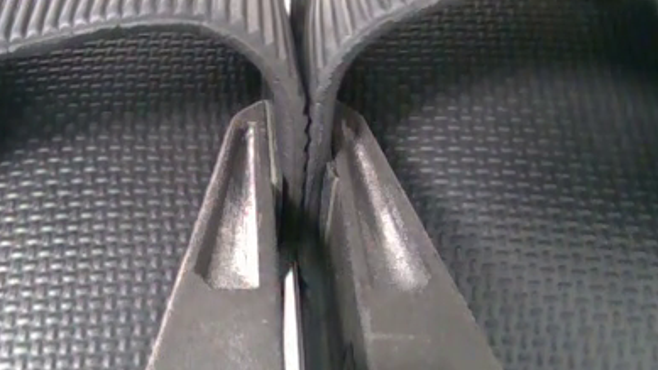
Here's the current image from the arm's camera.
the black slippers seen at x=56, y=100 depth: 13.0 centimetres
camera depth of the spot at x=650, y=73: 14.4 centimetres
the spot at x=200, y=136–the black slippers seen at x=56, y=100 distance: 3.9 centimetres
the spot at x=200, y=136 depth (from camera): 12.9 centimetres
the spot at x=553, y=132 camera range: 13.8 centimetres
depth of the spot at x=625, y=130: 13.9 centimetres
